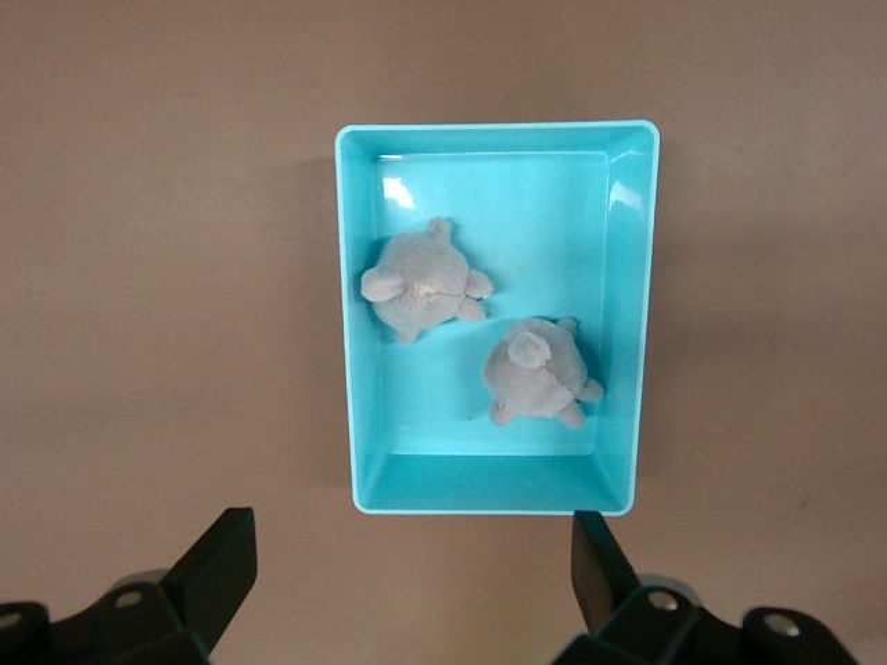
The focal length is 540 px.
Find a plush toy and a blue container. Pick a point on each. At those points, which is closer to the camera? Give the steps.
Plush toy: at (420, 284), depth ≈ 45.2 cm
Blue container: at (546, 204), depth ≈ 50.7 cm
Depths: 45.2 < 50.7
Closer: plush toy
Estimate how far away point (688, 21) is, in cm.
46.9
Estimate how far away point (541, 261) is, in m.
0.52
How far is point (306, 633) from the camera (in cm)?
61.9
